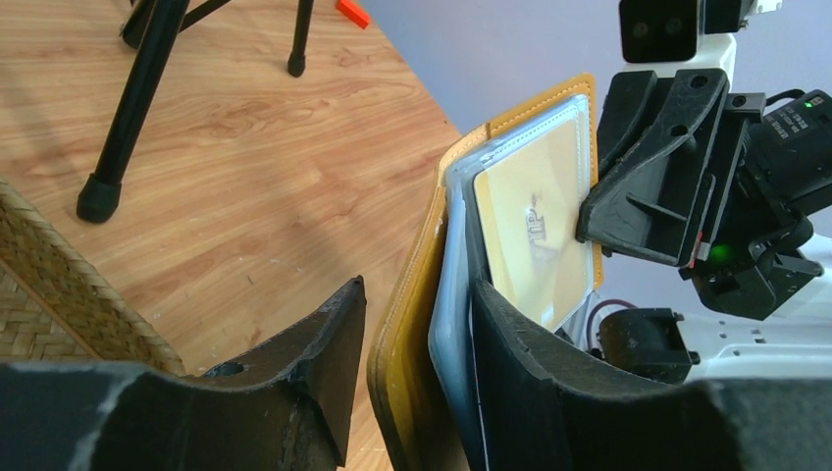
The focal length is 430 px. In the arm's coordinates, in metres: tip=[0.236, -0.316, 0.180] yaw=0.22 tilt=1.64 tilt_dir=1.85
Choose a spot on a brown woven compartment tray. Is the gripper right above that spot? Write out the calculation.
Brown woven compartment tray: pixel (68, 318)
Going straight down, the gripper lands at: (419, 289)
Offset right in the picture ≈ -0.097 m
Offset up in the picture ≈ 0.025 m, ignoring height (the point only appears below the landing spot because of the viewpoint)
Picture right, in the arm's axes = (cos(yaw), sin(yaw)) = (cos(0.22), sin(0.22)) = (0.976, 0.218)
Picture up, in the arm's axes = (-sin(yaw), cos(yaw)) = (-0.218, 0.976)
Move = offset right · picture right + offset up · picture up = -0.097 · (0.976, 0.218) + 0.025 · (-0.218, 0.976) = (-0.100, 0.003) m
Target = tip + move = (0.236, -0.316) + (-0.100, 0.003) = (0.136, -0.313) m
Distance to move = √((-0.100)² + 0.003²) = 0.100 m
Lined up (within 0.02 m)? 0.100 ≥ 0.02, so no
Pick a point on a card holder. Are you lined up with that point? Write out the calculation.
Card holder: pixel (405, 392)
Going straight down, the gripper lands at: (419, 289)
Offset right in the picture ≈ -0.011 m
Offset up in the picture ≈ -0.044 m
Picture right, in the arm's axes = (cos(yaw), sin(yaw)) = (cos(0.22), sin(0.22)) = (0.976, 0.218)
Picture up, in the arm's axes = (-sin(yaw), cos(yaw)) = (-0.218, 0.976)
Move = offset right · picture right + offset up · picture up = -0.011 · (0.976, 0.218) + (-0.044) · (-0.218, 0.976) = (-0.001, -0.045) m
Target = tip + move = (0.236, -0.316) + (-0.001, -0.045) = (0.235, -0.361) m
Distance to move = √((-0.001)² + (-0.045)²) = 0.045 m
Lined up (within 0.02 m)? 0.045 ≥ 0.02, so no
